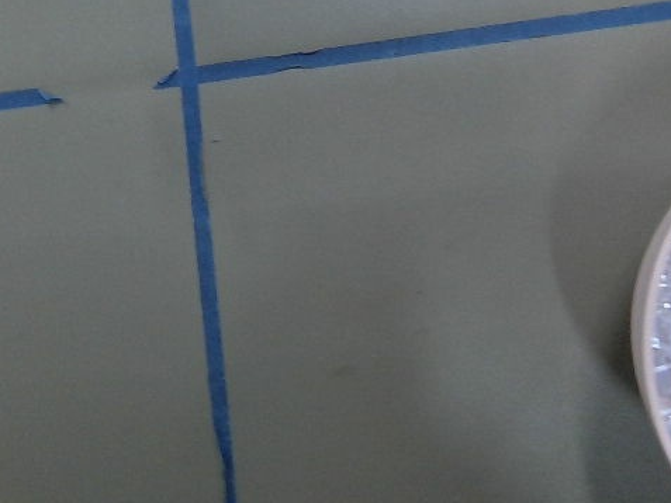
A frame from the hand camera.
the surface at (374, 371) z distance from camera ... 35.6 cm.
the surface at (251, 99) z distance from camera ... 35.8 cm.
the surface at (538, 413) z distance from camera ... 34.6 cm.
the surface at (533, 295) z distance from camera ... 34.4 cm.
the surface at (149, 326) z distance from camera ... 37.1 cm.
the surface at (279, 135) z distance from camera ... 35.7 cm.
